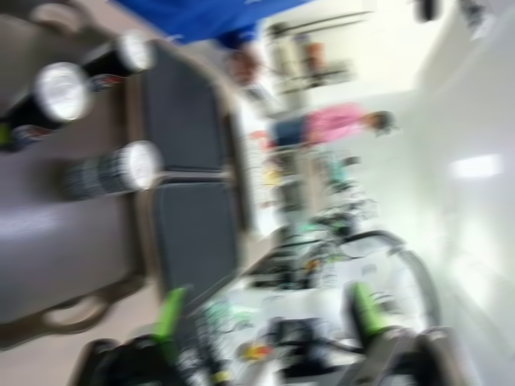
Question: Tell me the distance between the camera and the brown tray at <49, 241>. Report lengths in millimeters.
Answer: 268 mm

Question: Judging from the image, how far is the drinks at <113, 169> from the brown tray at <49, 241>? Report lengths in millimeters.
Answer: 124 mm

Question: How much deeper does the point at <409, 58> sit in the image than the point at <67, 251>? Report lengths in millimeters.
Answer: 3395 mm

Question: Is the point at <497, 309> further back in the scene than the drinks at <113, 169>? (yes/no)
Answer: yes

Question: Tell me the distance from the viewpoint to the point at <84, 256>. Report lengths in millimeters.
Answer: 316 mm

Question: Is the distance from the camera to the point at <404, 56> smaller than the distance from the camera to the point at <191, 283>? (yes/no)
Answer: no

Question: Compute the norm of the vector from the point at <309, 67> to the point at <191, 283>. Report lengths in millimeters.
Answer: 4412 mm

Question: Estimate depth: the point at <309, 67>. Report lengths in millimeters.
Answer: 4170 mm

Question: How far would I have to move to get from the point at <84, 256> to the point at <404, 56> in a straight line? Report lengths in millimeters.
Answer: 4785 mm

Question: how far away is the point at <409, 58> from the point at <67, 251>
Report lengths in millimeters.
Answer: 4828 mm

